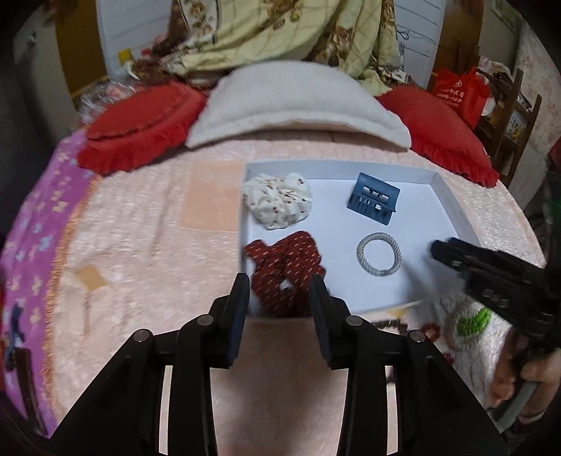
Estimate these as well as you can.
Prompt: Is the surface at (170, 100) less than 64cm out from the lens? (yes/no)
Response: yes

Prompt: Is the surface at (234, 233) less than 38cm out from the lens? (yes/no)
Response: yes

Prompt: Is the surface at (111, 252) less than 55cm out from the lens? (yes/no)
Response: yes

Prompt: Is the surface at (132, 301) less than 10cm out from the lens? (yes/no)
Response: no

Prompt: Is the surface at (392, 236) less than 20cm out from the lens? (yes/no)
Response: no

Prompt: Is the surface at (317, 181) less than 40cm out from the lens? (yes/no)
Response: yes

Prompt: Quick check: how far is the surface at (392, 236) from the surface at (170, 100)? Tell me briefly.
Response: The surface at (392, 236) and the surface at (170, 100) are 45.7cm apart.

